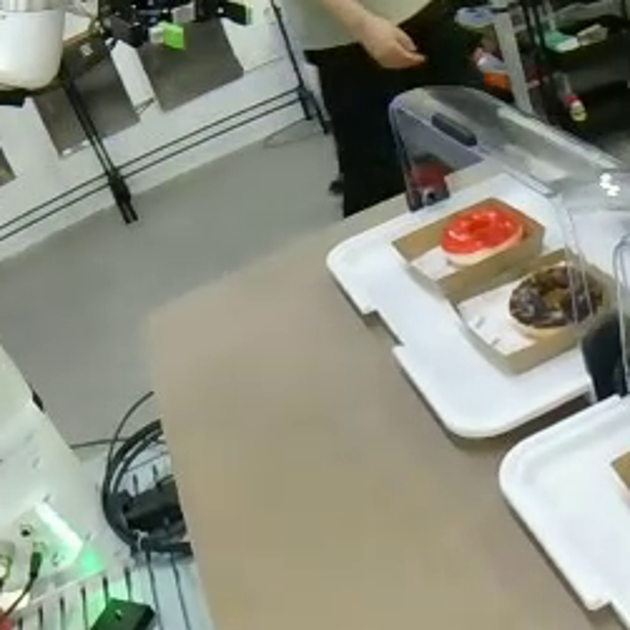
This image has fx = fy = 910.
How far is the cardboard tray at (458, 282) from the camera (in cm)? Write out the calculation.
Real size ≈ 15.1 cm
Edge pixels: (414, 274), (537, 223)
Size in the image = √((537 - 414)² + (274 - 223)²) = 133 px
Depth = focal length × real size / size in the image = 910 × 15.1 / 133 = 103.3 cm
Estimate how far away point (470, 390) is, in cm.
83.4
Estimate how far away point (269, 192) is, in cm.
356.6
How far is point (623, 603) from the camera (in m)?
0.610
